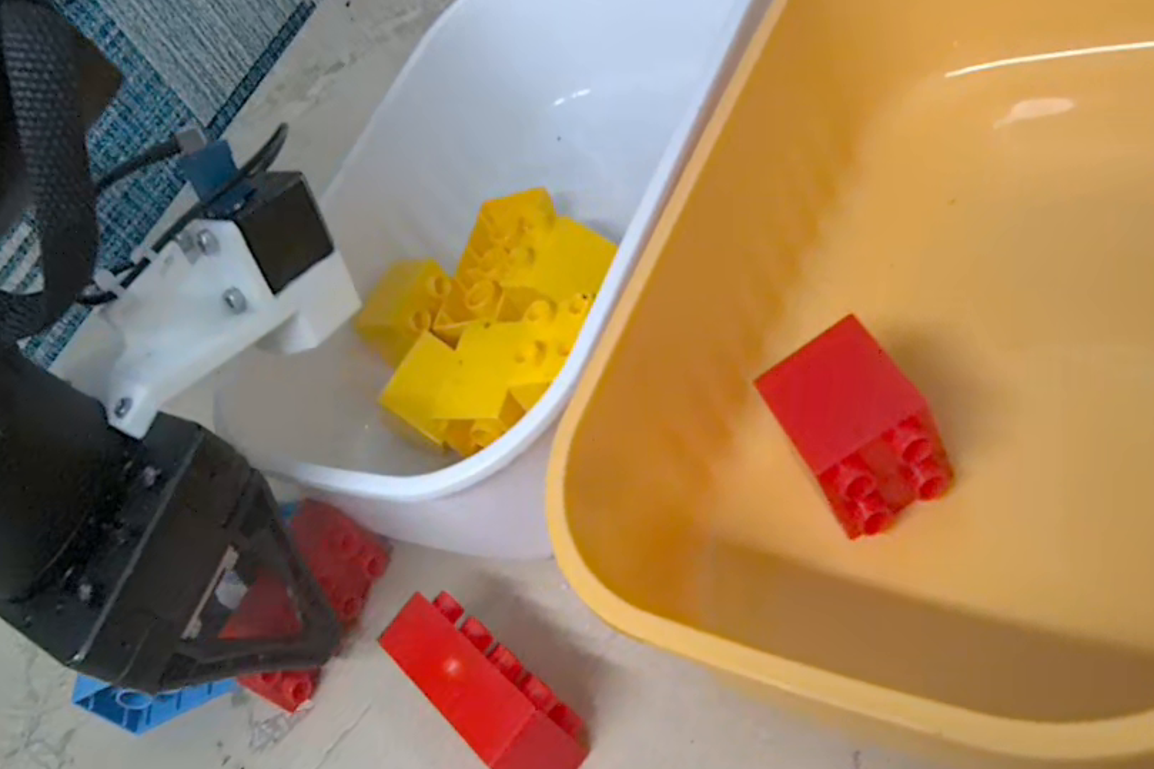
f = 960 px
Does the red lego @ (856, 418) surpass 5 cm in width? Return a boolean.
False
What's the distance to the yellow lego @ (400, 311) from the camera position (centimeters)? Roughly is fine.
38 cm.
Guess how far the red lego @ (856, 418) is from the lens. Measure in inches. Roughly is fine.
10 in.
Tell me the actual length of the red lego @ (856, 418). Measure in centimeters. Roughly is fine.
5 cm.
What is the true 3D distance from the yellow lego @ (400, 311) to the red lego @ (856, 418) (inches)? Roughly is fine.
8 in.
